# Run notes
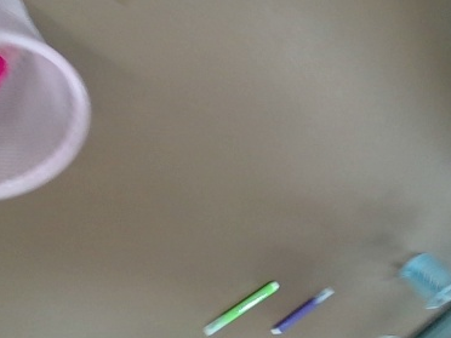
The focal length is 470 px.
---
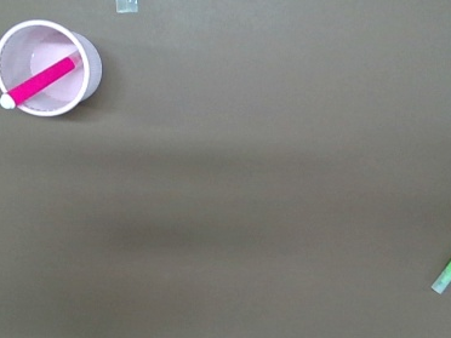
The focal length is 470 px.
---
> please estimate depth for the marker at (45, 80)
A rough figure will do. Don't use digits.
four hundred eighty-one millimetres
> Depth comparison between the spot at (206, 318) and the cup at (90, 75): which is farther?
the spot at (206, 318)
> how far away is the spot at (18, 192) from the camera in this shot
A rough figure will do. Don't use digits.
five hundred eighty millimetres
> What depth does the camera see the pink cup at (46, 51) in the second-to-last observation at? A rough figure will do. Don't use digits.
two hundred eight millimetres
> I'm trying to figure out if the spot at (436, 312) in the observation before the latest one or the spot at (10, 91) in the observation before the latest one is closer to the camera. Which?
the spot at (10, 91) in the observation before the latest one
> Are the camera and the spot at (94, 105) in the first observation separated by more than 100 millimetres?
yes
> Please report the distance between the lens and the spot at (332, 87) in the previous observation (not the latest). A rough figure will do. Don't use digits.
four hundred ninety-seven millimetres
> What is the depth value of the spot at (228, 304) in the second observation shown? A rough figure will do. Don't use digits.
six hundred thirty-nine millimetres
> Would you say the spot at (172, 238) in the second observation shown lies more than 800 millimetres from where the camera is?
no
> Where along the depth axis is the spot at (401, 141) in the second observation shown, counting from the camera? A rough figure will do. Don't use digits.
six hundred one millimetres
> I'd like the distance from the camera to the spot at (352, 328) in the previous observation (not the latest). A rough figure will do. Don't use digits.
one thousand one hundred seventy-eight millimetres
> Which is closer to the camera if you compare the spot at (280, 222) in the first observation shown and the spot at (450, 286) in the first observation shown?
the spot at (280, 222) in the first observation shown
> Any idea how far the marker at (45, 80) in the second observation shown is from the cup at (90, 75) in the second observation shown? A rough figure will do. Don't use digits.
forty-seven millimetres
